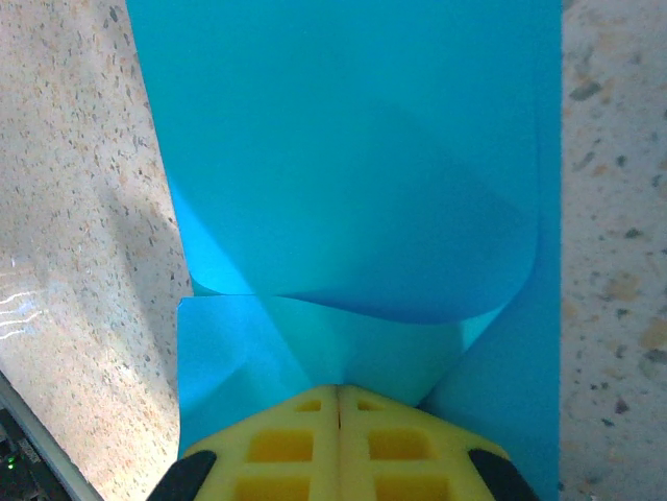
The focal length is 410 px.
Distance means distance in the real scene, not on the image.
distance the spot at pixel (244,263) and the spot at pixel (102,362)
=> 14 centimeters
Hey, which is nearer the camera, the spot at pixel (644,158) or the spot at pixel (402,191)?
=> The spot at pixel (644,158)
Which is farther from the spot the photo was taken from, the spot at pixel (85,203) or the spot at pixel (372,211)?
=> The spot at pixel (85,203)
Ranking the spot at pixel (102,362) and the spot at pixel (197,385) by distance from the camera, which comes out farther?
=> The spot at pixel (102,362)
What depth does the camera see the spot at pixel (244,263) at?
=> 10 centimeters
